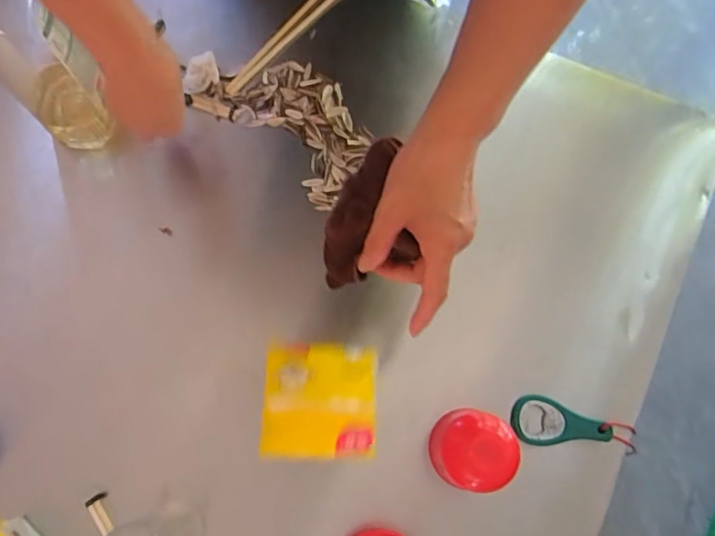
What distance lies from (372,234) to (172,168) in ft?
2.185

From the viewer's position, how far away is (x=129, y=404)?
79.3 cm

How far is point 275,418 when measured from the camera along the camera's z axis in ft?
1.345

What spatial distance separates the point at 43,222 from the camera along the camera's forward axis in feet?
2.545

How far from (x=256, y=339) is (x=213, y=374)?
101mm

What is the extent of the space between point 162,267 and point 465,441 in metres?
0.654

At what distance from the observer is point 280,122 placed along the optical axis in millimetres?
558

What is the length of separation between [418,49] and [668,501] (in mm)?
846

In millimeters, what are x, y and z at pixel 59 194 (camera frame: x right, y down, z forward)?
(-473, -115, 803)

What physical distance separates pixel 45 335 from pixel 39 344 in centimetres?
1.7

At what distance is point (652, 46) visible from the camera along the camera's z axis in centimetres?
116.1

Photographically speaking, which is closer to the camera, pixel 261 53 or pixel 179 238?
pixel 261 53

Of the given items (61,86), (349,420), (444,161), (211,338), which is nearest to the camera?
(444,161)

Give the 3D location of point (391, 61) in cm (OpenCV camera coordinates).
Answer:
(3.4, -22.3, 58.4)

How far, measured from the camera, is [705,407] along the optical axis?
92.9cm

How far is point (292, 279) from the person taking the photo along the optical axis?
3.188 ft

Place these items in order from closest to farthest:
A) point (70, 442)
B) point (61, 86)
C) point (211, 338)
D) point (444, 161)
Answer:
1. point (444, 161)
2. point (61, 86)
3. point (70, 442)
4. point (211, 338)

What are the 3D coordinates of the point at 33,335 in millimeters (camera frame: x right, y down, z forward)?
(-476, 98, 729)

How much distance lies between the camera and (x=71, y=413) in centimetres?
73.0

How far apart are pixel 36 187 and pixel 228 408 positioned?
461mm

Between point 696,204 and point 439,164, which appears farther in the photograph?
point 696,204

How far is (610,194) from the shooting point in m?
0.965

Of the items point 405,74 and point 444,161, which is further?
point 405,74
